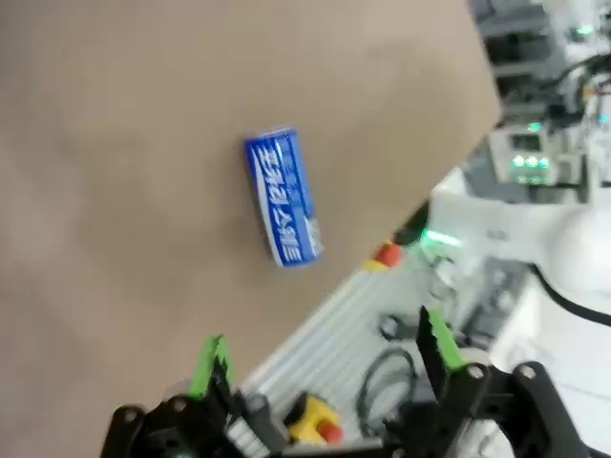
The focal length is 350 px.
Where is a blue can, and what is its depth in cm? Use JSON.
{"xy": [274, 152], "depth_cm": 30.8}
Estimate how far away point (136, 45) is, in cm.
26.1
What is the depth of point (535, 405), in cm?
7.5
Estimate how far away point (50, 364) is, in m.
0.254
